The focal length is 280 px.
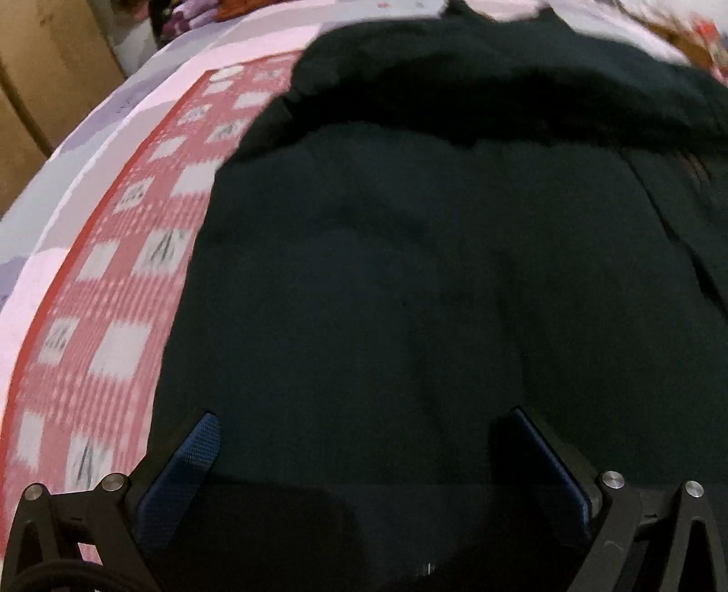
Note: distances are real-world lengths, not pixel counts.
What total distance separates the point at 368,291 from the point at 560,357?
0.09 meters

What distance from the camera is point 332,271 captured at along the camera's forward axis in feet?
0.41

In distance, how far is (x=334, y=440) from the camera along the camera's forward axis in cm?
9.3

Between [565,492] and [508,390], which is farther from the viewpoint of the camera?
[508,390]

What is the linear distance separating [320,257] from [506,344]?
8.9 centimetres

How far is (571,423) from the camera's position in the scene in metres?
0.09

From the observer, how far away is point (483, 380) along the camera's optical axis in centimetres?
10.1

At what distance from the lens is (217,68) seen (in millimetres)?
362

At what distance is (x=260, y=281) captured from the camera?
12.7 cm

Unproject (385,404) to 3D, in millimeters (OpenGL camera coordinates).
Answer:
(9, -38, -99)

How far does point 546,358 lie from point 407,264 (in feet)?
0.24

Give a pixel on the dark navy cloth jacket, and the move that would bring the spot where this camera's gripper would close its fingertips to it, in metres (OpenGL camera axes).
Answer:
[408,273], offset (0.022, 0.046, 0.005)

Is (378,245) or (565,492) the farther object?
(378,245)

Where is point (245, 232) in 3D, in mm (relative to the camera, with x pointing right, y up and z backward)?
(-60, 35, -141)

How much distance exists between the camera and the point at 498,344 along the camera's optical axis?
10.8 cm

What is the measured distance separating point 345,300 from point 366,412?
4.6 cm

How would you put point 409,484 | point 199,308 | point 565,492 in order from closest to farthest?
point 565,492 < point 409,484 < point 199,308

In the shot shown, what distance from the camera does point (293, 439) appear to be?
93 mm
